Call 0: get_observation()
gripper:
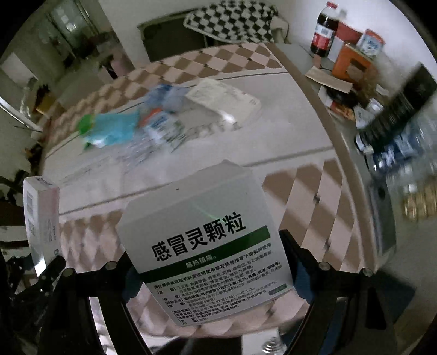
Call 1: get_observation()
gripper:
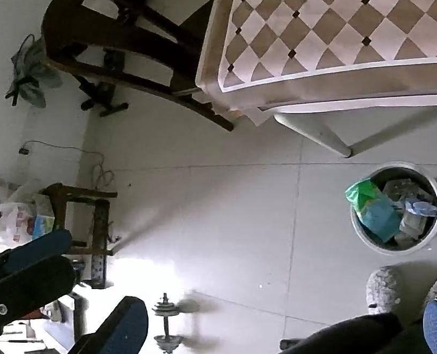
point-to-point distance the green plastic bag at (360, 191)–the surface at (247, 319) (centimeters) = 81.9
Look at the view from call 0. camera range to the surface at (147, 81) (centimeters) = 36.4
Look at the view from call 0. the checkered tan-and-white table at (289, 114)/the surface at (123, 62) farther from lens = surface at (123, 62)
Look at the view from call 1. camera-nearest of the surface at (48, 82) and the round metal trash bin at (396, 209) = round metal trash bin at (396, 209)
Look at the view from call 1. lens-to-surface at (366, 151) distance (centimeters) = 112.5
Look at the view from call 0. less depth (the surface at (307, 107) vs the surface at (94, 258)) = surface at (94, 258)
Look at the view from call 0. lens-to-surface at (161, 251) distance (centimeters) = 7.6
